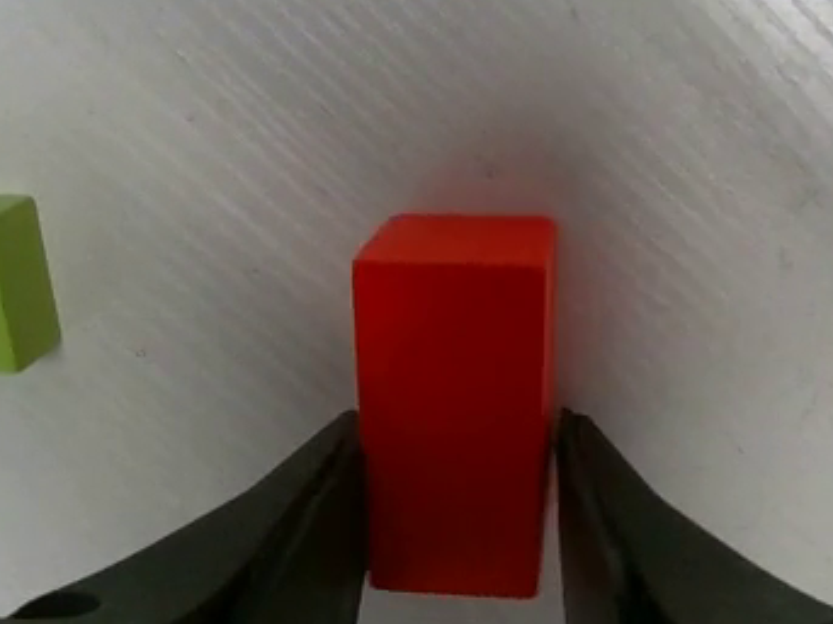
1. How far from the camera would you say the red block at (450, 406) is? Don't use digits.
Twelve centimetres
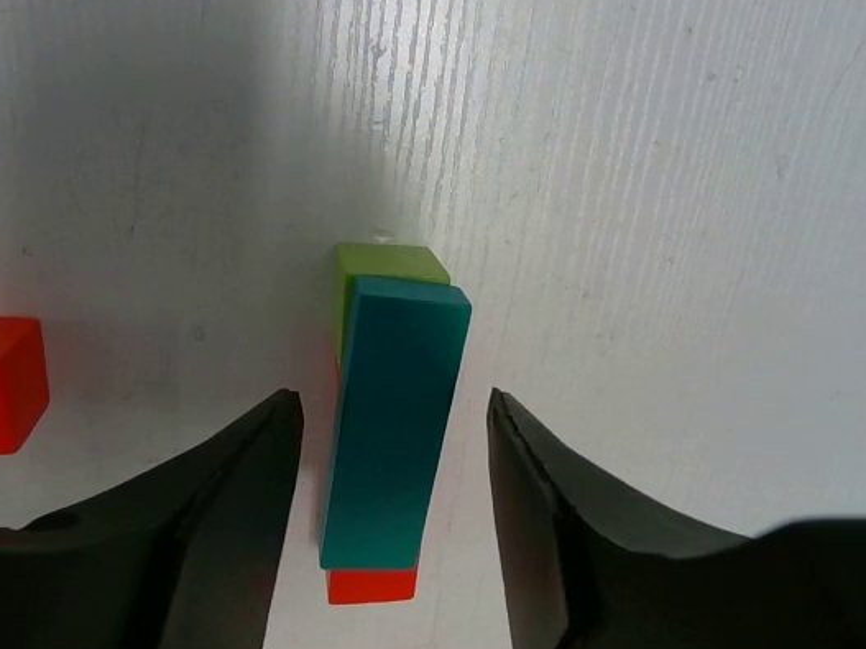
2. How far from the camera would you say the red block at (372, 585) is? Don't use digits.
Eighteen centimetres
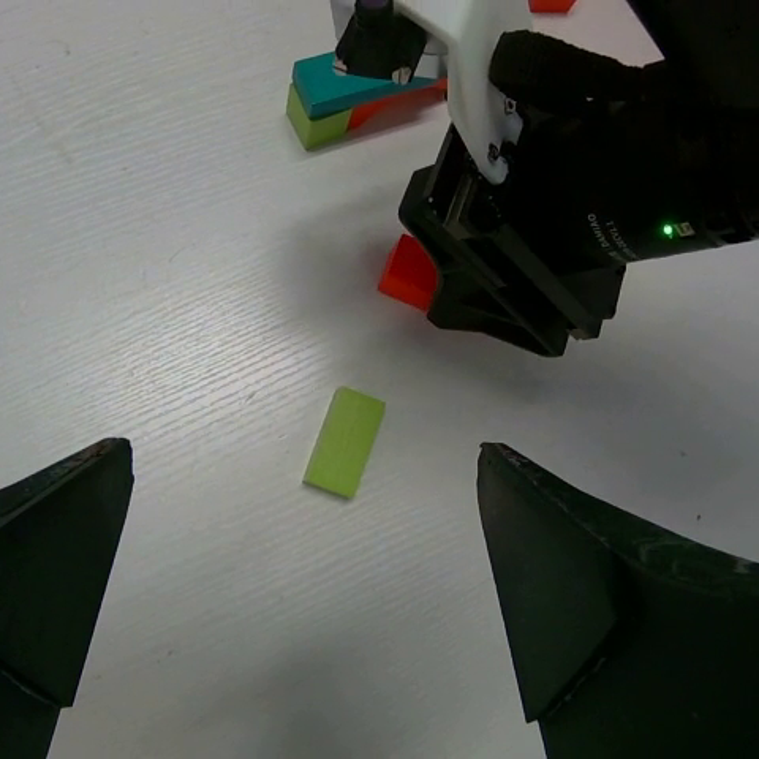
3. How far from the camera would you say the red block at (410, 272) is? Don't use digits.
Thirty-one centimetres
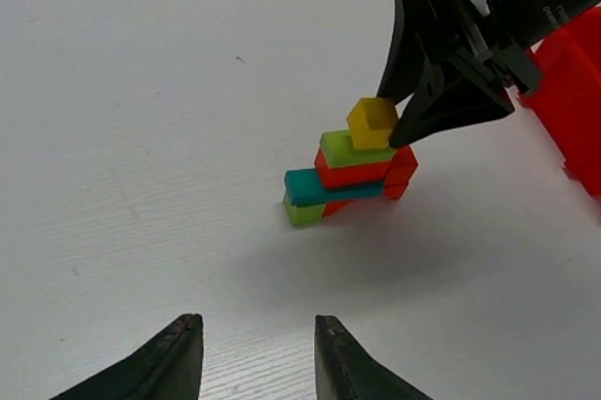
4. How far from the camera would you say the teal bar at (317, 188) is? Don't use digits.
Forty-one centimetres
